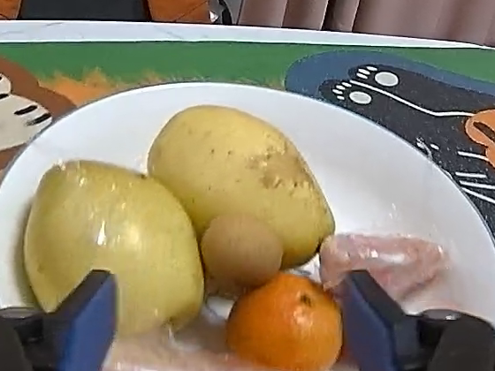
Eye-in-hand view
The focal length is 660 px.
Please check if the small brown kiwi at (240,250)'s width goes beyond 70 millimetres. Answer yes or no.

No.

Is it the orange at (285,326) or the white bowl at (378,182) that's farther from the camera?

The white bowl.

